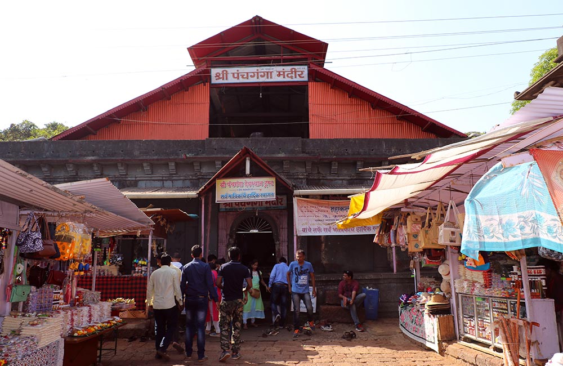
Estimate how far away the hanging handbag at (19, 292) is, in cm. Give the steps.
Edges: (10, 293), (30, 293)
Physical size ≈ 27.8 cm
Size in the image = 30 − 10 = 20 px
Focal length ≈ 420 px
Depth = focal length × physical size / size in the image = 420 × 27.8 / 20 = 583.8 cm
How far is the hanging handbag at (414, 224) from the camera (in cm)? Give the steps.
Edges: (412, 212), (412, 234)
Physical size ≈ 38.2 cm
Size in the image = 234 − 212 = 22 px
Depth = focal length × physical size / size in the image = 420 × 38.2 / 22 = 729.3 cm
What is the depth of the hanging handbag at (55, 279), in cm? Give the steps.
Edges: (48, 275), (66, 278)
Physical size ≈ 28.1 cm
Size in the image = √((66 − 48)² + (278 − 275)²) = 18 px
Depth = focal length × physical size / size in the image = 420 × 28.1 / 18 = 655.7 cm
